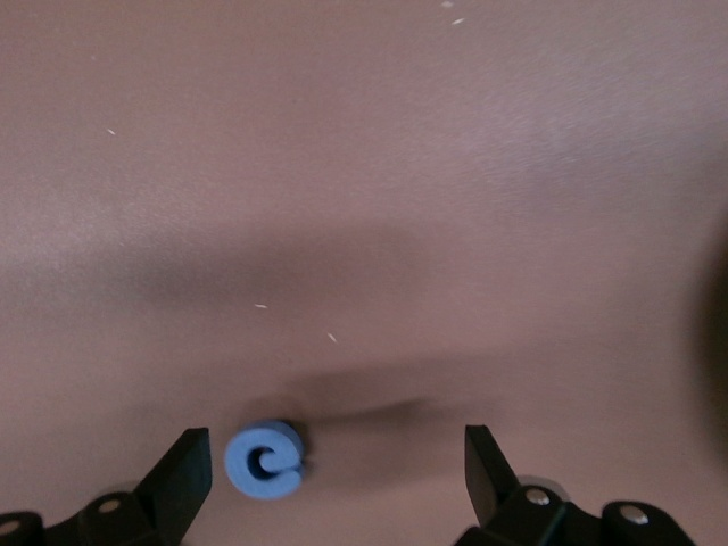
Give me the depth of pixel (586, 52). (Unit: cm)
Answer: 16
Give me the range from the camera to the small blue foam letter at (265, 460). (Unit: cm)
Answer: 18
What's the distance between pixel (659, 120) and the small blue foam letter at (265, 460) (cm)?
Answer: 20
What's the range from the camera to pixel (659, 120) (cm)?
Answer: 16
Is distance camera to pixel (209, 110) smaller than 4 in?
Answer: No
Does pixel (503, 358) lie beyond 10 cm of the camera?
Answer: Yes
